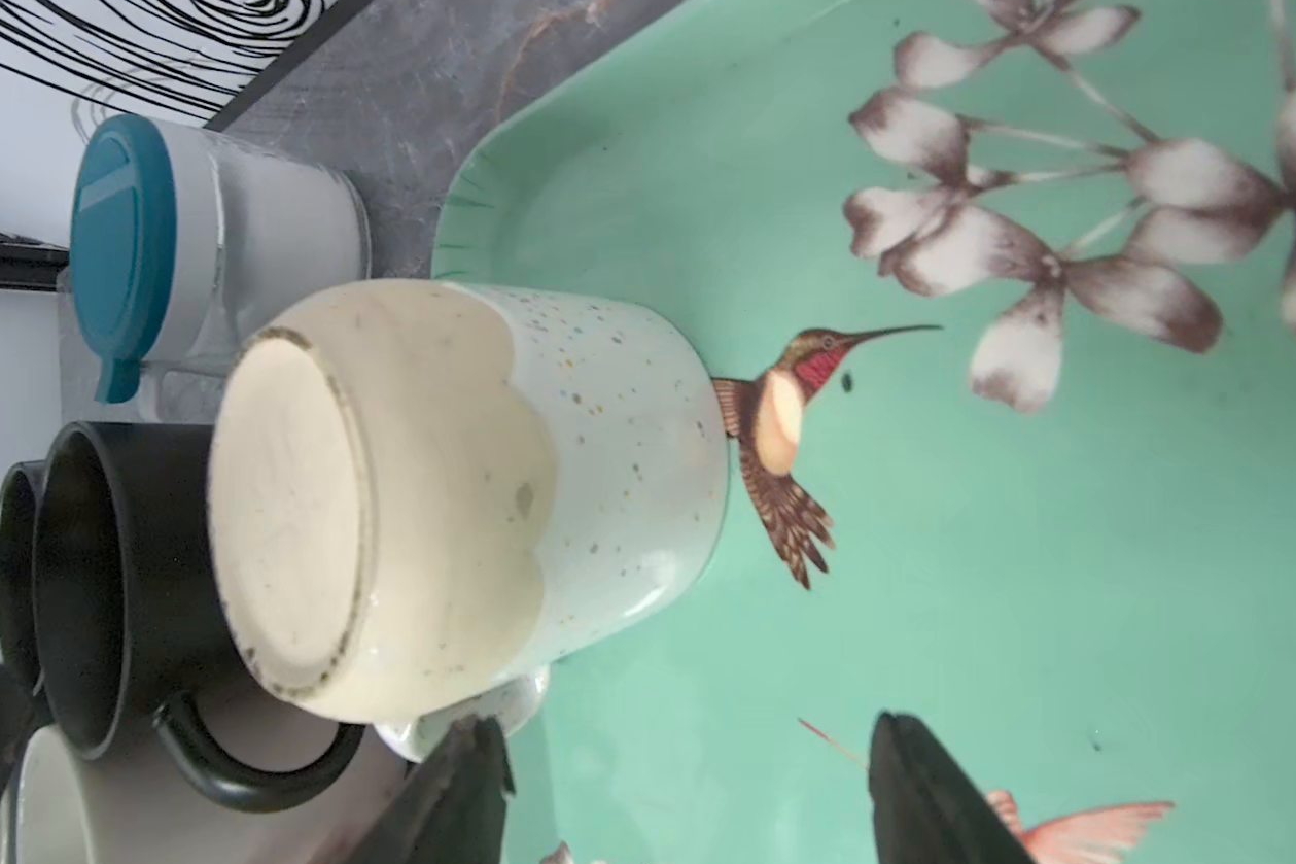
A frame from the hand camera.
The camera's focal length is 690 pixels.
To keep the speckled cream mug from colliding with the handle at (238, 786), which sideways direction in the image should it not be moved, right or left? Left.
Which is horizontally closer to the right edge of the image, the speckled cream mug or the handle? The speckled cream mug.
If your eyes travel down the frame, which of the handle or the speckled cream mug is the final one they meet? The handle.
